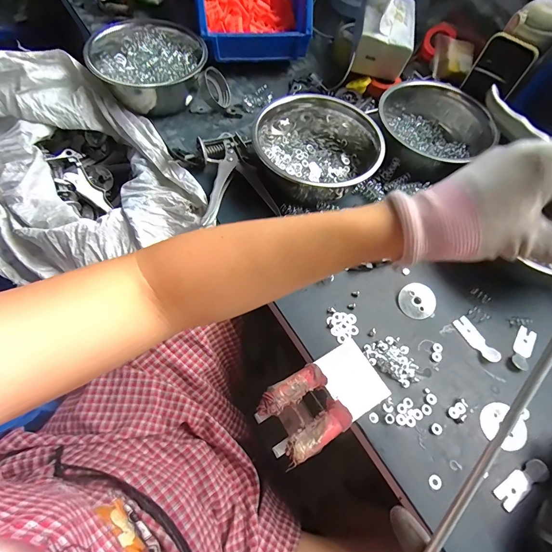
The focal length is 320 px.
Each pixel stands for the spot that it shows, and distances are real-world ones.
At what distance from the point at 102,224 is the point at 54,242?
0.069 metres

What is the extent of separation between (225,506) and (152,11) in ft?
2.567

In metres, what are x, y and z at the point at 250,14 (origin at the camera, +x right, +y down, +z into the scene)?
(-0.043, -0.446, 0.552)

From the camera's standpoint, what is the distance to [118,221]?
45.6 centimetres

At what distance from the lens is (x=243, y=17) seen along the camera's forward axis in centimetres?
54.3

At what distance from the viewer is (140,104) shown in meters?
0.526

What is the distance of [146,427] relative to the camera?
404 mm

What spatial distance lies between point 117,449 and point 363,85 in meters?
0.673

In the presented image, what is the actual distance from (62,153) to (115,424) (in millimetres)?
449

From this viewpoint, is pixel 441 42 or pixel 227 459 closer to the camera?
pixel 227 459

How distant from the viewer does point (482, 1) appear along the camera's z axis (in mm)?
692

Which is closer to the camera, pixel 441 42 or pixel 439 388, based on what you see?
pixel 439 388

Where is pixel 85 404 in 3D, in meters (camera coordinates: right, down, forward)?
(-0.244, 0.165, 0.417)

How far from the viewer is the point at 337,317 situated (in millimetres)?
409

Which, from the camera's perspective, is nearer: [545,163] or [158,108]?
[545,163]

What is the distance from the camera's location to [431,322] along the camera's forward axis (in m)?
0.418

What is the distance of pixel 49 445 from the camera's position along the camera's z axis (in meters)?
0.369

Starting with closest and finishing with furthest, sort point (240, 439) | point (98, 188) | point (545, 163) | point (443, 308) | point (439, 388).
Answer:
point (545, 163) → point (439, 388) → point (443, 308) → point (240, 439) → point (98, 188)

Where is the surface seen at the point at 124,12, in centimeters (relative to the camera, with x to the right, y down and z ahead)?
(-27.8, -48.4, 59.5)

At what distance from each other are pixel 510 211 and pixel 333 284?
250 millimetres

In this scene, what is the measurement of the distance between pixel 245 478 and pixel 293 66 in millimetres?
712

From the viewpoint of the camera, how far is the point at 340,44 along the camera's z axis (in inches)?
25.20

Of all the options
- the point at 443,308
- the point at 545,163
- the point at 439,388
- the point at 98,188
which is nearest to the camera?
the point at 545,163
